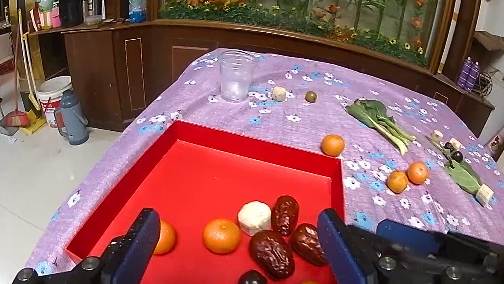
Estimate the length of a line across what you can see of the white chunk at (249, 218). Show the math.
Physical span ≈ 3.4 cm
Edges: (238, 223), (271, 211)
Apparent span = √((271 - 238)² + (223 - 211)²) = 35 px
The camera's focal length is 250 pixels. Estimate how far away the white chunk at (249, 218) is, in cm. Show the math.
Depth = focal length × physical span / apparent span = 250 × 3.4 / 35 = 24.3 cm
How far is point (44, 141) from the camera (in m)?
1.422
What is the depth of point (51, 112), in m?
1.415
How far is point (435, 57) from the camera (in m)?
1.163
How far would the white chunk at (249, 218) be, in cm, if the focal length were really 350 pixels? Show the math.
Depth = focal length × physical span / apparent span = 350 × 3.4 / 35 = 34.0 cm
